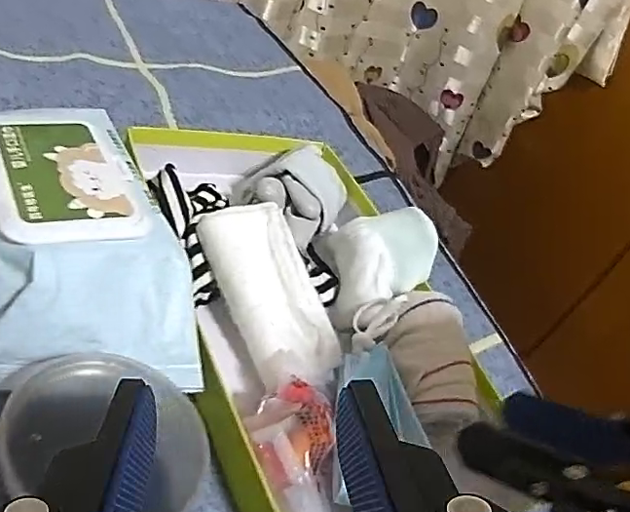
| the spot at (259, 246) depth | 12.1 in. |
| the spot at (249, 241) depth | 12.1 in. |
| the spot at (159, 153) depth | 14.1 in. |
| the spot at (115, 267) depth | 8.7 in. |
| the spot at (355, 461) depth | 4.1 in. |
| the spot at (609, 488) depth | 6.3 in. |
